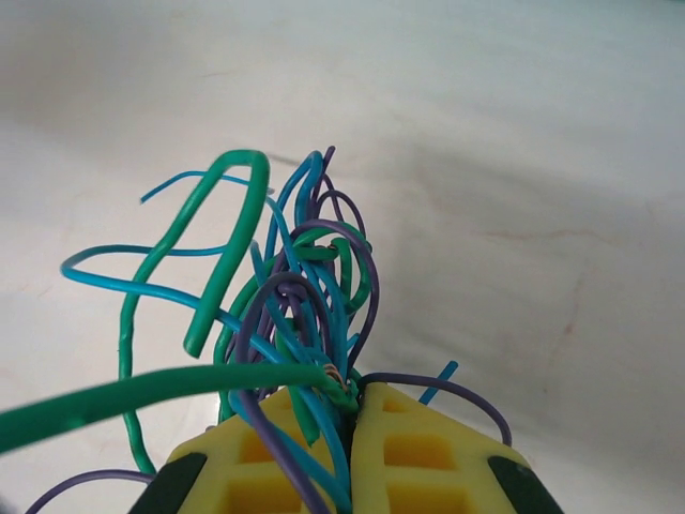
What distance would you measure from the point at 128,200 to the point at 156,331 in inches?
2.89

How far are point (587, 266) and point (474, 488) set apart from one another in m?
0.12

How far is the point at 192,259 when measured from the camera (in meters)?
0.21

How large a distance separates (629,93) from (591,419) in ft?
0.39

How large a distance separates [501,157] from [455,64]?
4.6cm

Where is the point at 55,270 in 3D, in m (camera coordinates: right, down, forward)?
(-0.162, 0.008, 0.237)

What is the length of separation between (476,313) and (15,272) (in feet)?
0.85

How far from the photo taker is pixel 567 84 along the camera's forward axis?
160 millimetres

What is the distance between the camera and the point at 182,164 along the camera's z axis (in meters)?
0.22

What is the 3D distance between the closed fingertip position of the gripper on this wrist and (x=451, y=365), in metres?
0.08

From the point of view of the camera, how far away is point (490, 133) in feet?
0.55

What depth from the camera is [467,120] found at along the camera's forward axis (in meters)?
0.17

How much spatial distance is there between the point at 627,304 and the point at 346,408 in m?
0.12

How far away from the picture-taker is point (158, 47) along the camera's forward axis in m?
0.23

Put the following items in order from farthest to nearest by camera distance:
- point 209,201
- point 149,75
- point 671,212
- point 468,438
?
point 149,75 > point 209,201 > point 671,212 > point 468,438

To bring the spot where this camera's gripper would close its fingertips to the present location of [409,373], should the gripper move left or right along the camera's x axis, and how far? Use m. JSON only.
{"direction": "right", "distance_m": 0.026}

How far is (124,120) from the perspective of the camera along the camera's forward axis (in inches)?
9.26

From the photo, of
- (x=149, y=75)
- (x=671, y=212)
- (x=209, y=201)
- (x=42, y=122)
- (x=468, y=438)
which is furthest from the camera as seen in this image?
(x=42, y=122)

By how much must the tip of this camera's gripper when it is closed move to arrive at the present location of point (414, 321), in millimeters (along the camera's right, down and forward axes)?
(28, -8, 73)

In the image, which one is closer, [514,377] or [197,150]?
[514,377]

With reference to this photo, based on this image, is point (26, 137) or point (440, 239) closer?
point (440, 239)

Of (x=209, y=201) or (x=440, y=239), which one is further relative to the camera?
(x=209, y=201)

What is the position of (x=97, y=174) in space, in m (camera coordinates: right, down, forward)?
(-0.137, -0.047, 0.236)

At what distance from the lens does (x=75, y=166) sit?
24.3 centimetres

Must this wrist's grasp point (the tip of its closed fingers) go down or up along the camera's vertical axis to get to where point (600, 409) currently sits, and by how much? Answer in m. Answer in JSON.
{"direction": "down", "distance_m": 0.018}

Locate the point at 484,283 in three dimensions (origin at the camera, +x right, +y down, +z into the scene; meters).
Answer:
(0.055, 0.010, 0.160)

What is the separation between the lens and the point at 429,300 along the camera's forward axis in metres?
0.17
